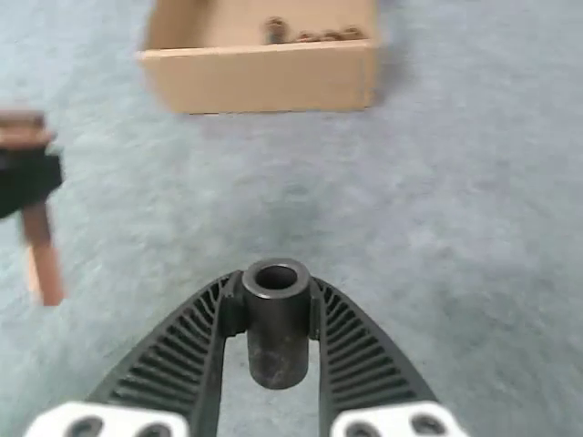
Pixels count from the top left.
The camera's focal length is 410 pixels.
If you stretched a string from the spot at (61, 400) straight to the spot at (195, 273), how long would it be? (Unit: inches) Approximately 4.6 in.
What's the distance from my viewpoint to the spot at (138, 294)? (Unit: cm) Somewhere near 30.2 cm.
